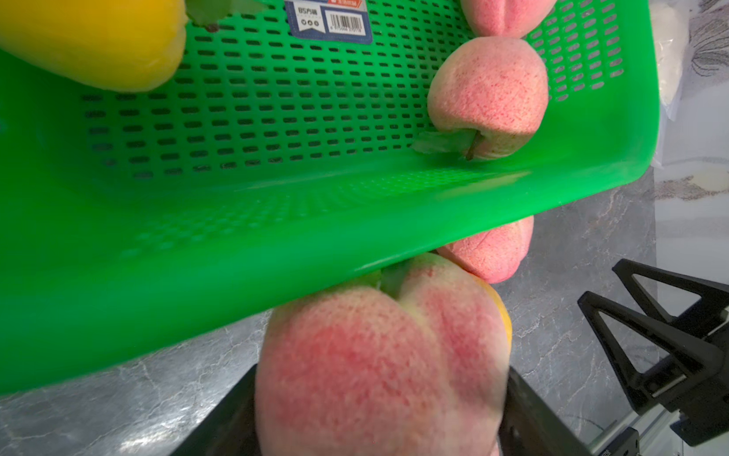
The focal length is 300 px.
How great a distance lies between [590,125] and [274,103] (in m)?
0.220

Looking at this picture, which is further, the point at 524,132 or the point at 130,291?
the point at 524,132

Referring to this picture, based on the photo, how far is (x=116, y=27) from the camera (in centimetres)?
9.4

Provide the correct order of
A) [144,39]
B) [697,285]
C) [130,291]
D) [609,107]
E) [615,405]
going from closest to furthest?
1. [130,291]
2. [144,39]
3. [609,107]
4. [697,285]
5. [615,405]

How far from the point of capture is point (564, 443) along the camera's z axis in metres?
0.063

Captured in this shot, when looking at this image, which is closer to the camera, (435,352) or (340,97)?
(435,352)

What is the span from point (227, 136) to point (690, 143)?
2.342 ft

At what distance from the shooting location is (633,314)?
0.667ft

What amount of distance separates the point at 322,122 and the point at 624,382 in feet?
0.896

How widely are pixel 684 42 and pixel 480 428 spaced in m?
0.614

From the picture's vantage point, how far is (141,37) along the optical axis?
0.326 feet

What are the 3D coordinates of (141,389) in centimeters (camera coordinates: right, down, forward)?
(-10.6, 7.2, 15.1)

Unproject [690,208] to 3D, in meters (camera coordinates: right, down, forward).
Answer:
(0.567, -0.033, 0.479)

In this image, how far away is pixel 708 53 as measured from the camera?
443mm

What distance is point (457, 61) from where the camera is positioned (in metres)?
0.178

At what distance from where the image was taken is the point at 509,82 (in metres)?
0.163

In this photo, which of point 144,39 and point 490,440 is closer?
point 490,440

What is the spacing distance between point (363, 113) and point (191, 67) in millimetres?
95

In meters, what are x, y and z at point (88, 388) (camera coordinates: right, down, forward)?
(-0.123, 0.066, 0.142)

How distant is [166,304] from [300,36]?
0.520 feet

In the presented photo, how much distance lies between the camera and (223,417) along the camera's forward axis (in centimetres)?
7.7

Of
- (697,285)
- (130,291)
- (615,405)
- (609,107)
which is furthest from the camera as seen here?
(615,405)

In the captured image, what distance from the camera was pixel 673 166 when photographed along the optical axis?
0.490 m
